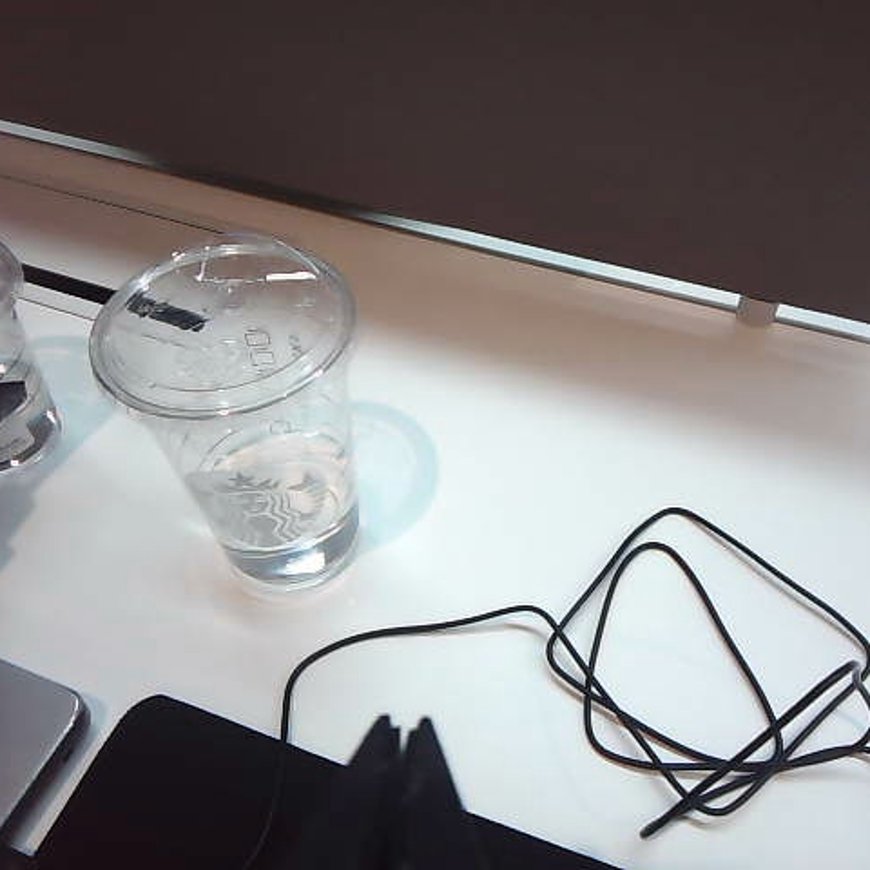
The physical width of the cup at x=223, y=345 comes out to 8.4 cm.
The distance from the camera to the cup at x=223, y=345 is 29.7 cm.
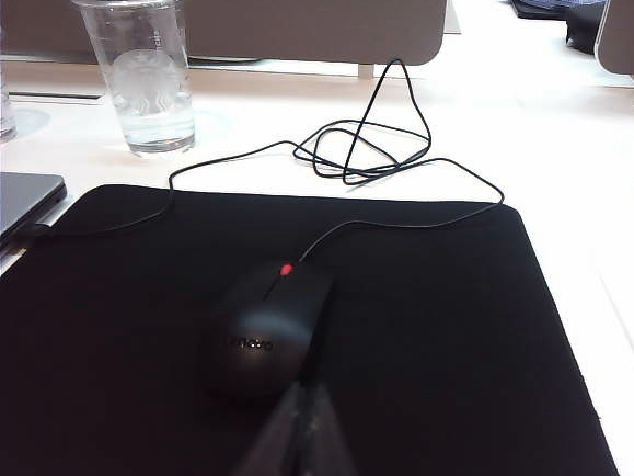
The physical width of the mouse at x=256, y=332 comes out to 5.7 cm.
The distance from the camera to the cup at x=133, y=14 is 40.8 cm.
